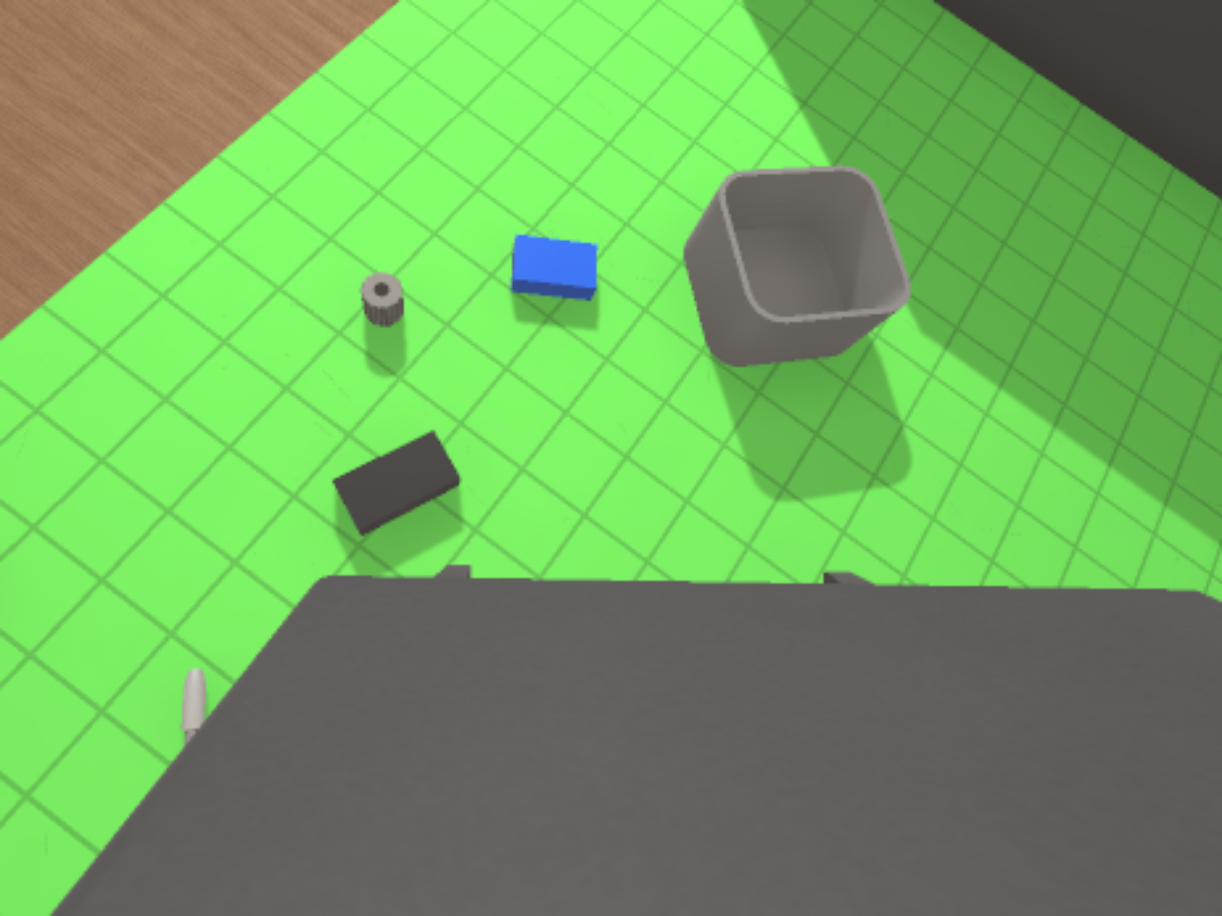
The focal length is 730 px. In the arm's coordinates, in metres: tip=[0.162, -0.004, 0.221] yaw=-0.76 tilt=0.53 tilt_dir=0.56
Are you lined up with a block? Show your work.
Block: pixel (397, 481)
Spot straight below the gripper: (505, 638)
Error right in the picture ≈ -0.062 m
Error up in the picture ≈ 0.077 m
Picture right, in the arm's axes = (cos(yaw), sin(yaw)) = (cos(-0.76), sin(-0.76)) = (0.725, -0.689)
Picture up, in the arm's axes = (-sin(yaw), cos(yaw)) = (0.689, 0.725)
Move = error right × picture right + error up × picture up = -0.062 × (0.725, -0.689) + 0.077 × (0.689, 0.725) = (0.008, 0.099) m
New position = tip + move = (0.162, -0.004) + (0.008, 0.099) = (0.170, 0.095) m
Distance to move = √(0.008² + 0.099²) = 0.099 m
Lined up (within 0.02 m)? 0.099 ≥ 0.02, so no
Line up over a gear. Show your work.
Gear: pixel (381, 299)
Spot straight below the gripper: (505, 638)
Error right in the picture ≈ -0.078 m
Error up in the picture ≈ 0.177 m
Picture right, in the arm's axes = (cos(yaw), sin(yaw)) = (cos(-0.76), sin(-0.76)) = (0.725, -0.689)
Picture up, in the arm's axes = (-sin(yaw), cos(yaw)) = (0.689, 0.725)
Move = error right × picture right + error up × picture up = -0.078 × (0.725, -0.689) + 0.177 × (0.689, 0.725) = (0.065, 0.182) m
New position = tip + move = (0.162, -0.004) + (0.065, 0.182) = (0.227, 0.178) m
Distance to move = √(0.065² + 0.182²) = 0.193 m
Lined up before the move (within 0.02 m)? 0.193 ≥ 0.02, so no
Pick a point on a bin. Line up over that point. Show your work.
Bin: pixel (793, 265)
Spot straight below the gripper: (505, 638)
Error right in the picture ≈ 0.179 m
Error up in the picture ≈ 0.241 m
Picture right, in the arm's axes = (cos(yaw), sin(yaw)) = (cos(-0.76), sin(-0.76)) = (0.725, -0.689)
Picture up, in the arm's axes = (-sin(yaw), cos(yaw)) = (0.689, 0.725)
Move = error right × picture right + error up × picture up = 0.179 × (0.725, -0.689) + 0.241 × (0.689, 0.725) = (0.296, 0.051) m
New position = tip + move = (0.162, -0.004) + (0.296, 0.051) = (0.458, 0.047) m
Distance to move = √(0.296² + 0.051²) = 0.300 m
Lined up before the move (within 0.02 m)? 0.300 ≥ 0.02, so no
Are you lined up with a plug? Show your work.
Plug: pixel (193, 703)
Spot straight below the gripper: (505, 638)
Error right in the picture ≈ -0.146 m
Error up in the picture ≈ -0.034 m
Picture right, in the arm's axes = (cos(yaw), sin(yaw)) = (cos(-0.76), sin(-0.76)) = (0.725, -0.689)
Picture up, in the arm's axes = (-sin(yaw), cos(yaw)) = (0.689, 0.725)
Move = error right × picture right + error up × picture up = -0.146 × (0.725, -0.689) + (-0.034) × (0.689, 0.725) = (-0.129, 0.076) m
New position = tip + move = (0.162, -0.004) + (-0.129, 0.076) = (0.033, 0.072) m
Distance to move = √((-0.129)² + 0.076²) = 0.150 m
Lined up (within 0.02 m)? 0.150 ≥ 0.02, so no
